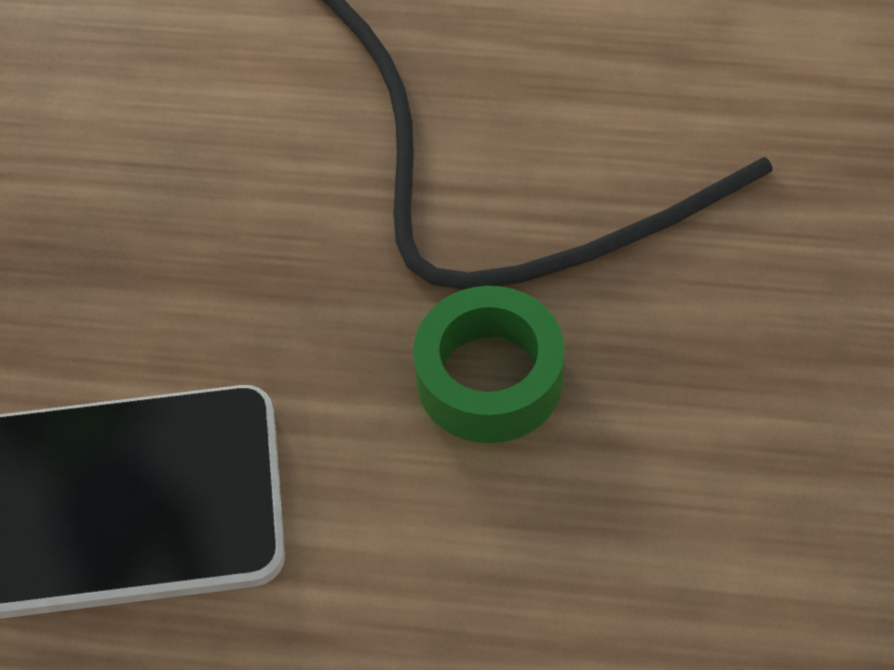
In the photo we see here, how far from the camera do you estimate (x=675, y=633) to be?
502 millimetres

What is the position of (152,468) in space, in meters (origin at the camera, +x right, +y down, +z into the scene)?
(-0.094, 0.043, 0.529)

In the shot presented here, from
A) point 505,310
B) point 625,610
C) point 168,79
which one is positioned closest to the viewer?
point 625,610

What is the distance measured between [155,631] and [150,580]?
0.052 ft

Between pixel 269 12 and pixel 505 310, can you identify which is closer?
pixel 505 310

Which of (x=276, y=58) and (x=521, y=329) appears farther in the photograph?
(x=276, y=58)

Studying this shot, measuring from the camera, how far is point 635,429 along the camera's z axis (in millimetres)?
539

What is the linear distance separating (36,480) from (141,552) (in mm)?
44

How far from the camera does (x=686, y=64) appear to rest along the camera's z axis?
0.620m

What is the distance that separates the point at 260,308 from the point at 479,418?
9.4cm

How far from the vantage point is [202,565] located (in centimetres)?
51.1

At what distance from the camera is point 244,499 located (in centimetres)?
52.2

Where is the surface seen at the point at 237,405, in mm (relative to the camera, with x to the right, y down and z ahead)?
(-68, 23, 540)

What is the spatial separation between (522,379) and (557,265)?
44 millimetres

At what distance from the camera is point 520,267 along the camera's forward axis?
22.33 inches

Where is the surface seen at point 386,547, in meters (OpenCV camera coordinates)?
(-0.019, 0.067, 0.521)

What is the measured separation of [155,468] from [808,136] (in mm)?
261

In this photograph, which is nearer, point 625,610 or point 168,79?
point 625,610

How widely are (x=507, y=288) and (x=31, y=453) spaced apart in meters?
0.163

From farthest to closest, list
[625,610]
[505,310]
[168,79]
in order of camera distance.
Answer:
[168,79] > [505,310] > [625,610]

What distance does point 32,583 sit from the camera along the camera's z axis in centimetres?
50.9

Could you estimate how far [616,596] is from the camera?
0.509 m

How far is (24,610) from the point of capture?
0.508 metres
